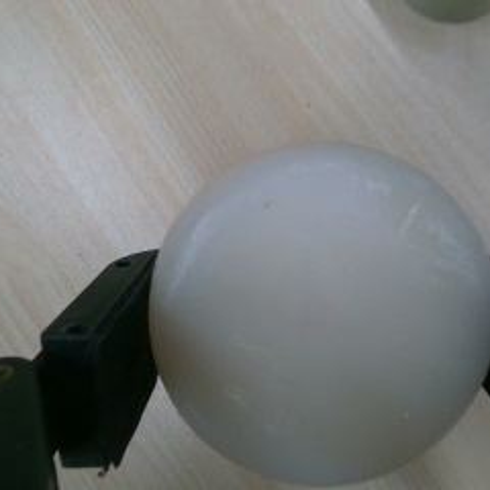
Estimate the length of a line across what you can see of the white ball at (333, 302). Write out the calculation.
Physical span ~ 6.3 cm
Edge pixels: (201, 435), (443, 193)
Span in pixels = sqrt((443 - 201)**2 + (435 - 193)**2) = 342 px
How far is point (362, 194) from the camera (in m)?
0.074
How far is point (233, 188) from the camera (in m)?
0.077
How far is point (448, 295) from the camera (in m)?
0.076
